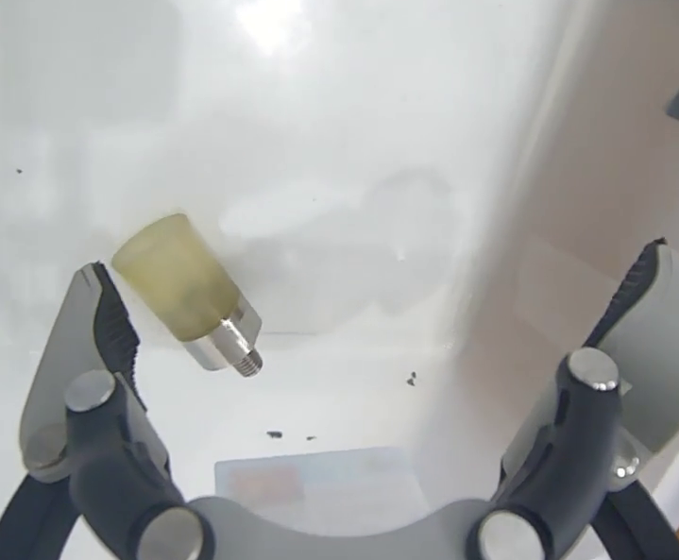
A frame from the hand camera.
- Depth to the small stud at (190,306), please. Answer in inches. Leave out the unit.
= 5.8
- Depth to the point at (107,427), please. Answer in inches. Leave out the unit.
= 3.2
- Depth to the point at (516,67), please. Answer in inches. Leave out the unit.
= 6.0
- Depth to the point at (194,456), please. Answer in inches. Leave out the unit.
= 7.9
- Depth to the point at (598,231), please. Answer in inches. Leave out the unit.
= 5.5
